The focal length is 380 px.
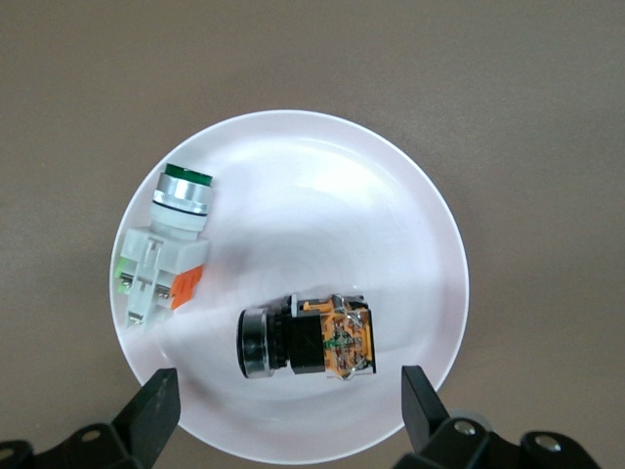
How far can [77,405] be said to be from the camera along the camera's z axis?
0.732ft

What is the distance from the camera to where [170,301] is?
0.184m

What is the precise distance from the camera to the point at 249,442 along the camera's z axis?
0.209m

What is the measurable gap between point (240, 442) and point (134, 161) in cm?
16.7

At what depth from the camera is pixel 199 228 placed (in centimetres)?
19.2

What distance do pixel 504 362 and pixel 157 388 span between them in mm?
180

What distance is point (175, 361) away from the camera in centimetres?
21.1

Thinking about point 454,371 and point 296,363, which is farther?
point 454,371

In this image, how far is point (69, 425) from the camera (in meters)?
0.224

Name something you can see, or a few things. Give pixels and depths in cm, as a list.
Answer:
- switch (308, 340): 18.6 cm

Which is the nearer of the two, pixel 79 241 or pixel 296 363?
pixel 296 363

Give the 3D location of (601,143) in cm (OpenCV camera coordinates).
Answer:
(15.0, -4.9, 19.6)

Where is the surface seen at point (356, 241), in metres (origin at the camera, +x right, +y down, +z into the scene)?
(0.023, 0.003, 0.205)

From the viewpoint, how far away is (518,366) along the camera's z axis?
0.209 m

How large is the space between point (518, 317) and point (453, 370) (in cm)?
4.6

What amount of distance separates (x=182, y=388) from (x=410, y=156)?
0.589 feet

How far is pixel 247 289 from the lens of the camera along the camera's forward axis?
21.2cm
